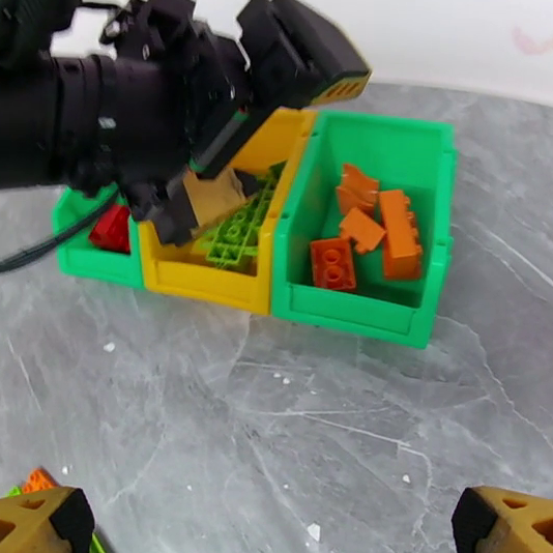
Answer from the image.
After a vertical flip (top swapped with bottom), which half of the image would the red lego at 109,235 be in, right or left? left
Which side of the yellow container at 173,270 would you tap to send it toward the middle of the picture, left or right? left
